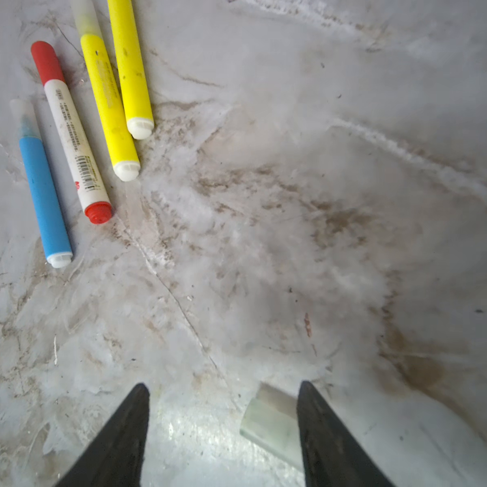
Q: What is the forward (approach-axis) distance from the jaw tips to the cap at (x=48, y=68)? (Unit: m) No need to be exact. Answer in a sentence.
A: The cap at (x=48, y=68) lies ahead of the gripper tips, along the gripper axis, by 0.17 metres.
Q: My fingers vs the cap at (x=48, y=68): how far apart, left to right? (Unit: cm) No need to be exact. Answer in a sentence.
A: The off-center distance of the cap at (x=48, y=68) from the gripper centerline is 12 centimetres left.
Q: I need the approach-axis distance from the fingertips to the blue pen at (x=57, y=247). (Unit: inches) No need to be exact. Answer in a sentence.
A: The fingertips would come level with the blue pen at (x=57, y=247) after a forward move of 4 inches.
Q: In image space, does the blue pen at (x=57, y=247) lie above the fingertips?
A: Yes.
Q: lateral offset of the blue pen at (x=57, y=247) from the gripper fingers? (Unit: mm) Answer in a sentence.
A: The left/right displacement of the blue pen at (x=57, y=247) relative to the tool tip is 109 millimetres left.
